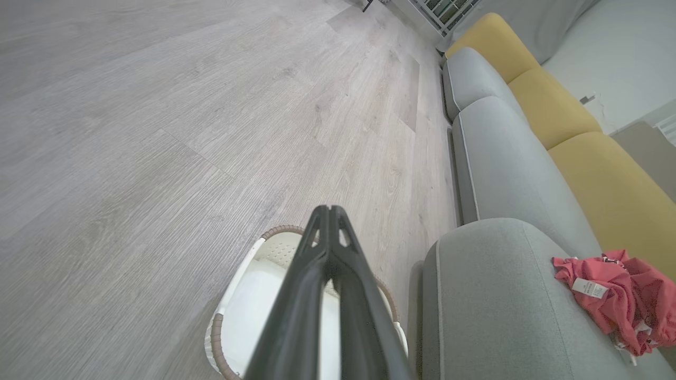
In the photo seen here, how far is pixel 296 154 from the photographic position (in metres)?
0.76

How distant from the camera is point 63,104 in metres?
0.46

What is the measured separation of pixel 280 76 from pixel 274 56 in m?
0.11

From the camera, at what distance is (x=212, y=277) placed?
462mm

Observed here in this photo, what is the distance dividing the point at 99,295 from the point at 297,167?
48.9cm

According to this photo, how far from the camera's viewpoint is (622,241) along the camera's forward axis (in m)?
1.05

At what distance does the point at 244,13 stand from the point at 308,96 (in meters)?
0.43

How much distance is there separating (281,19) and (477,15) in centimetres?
289.5

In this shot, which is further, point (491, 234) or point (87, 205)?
point (491, 234)

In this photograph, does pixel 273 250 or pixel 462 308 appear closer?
pixel 273 250

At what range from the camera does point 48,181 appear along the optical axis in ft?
1.28

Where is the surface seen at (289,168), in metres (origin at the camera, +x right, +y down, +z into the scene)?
(-0.128, -0.034, 0.712)

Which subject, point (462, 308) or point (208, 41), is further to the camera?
point (208, 41)

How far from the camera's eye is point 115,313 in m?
0.36

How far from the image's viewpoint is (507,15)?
2.84 m

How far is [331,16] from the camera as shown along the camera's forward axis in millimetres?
1569

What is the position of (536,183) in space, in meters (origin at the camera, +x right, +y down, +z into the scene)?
(0.757, 0.012, 0.953)
